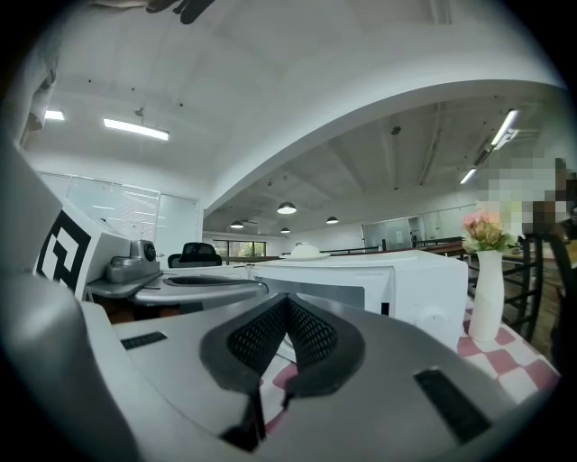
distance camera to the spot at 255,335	6.8 centimetres
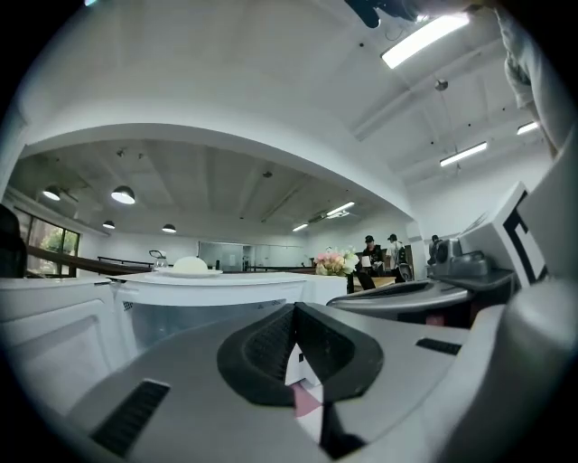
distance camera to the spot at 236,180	327.2 centimetres
